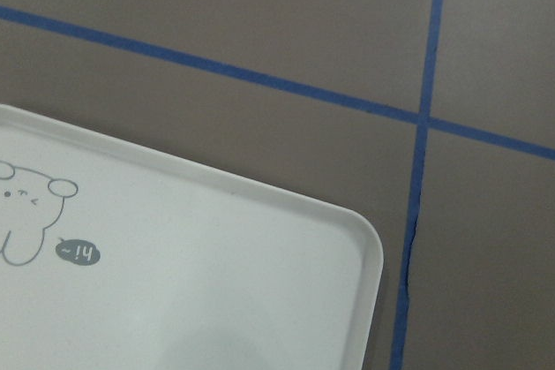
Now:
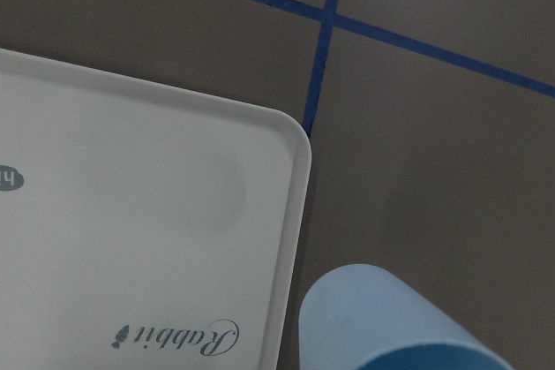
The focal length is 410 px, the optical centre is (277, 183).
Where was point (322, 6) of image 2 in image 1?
[416, 111]
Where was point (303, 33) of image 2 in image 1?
[401, 135]
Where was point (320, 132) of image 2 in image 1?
[424, 230]
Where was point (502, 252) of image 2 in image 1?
out of view
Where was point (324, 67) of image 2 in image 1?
[423, 166]
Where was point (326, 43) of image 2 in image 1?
[423, 144]
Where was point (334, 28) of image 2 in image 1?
[430, 130]
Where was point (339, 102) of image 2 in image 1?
[440, 200]
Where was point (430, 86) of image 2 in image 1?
[527, 181]
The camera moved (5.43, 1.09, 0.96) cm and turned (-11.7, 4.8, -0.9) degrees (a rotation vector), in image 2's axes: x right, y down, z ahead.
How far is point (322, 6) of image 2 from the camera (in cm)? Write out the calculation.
Same point in image 1: (416, 111)
Lens distortion: small
With the camera's turn undone = (416, 111) rotated by (11.7, -4.8, 0.9) degrees = (387, 25)
Parallax in x = 387 - 322 = 65 px
Pixels from centre = 387 - 277 = 110 px
Depth = (focal length × move right - pixels from centre × move ahead) / parallax = (410 × 5.43 - 110 × 0.96) / 65 = (2226.3 - 105.6) / 65 = 2120.7 / 65 = 32.6 cm
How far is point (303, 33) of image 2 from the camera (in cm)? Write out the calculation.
Same point in image 1: (401, 135)
Lens distortion: small
With the camera's turn undone = (401, 135) rotated by (11.7, -4.8, 0.9) degrees = (370, 51)
Parallax in x = 370 - 303 = 67 px
Pixels from centre = 370 - 277 = 93 px
Depth = (focal length × move right - pixels from centre × move ahead) / parallax = (410 × 5.43 - 93 × 0.96) / 67 = (2226.3 - 89.28) / 67 = 2137.02 / 67 = 31.9 cm
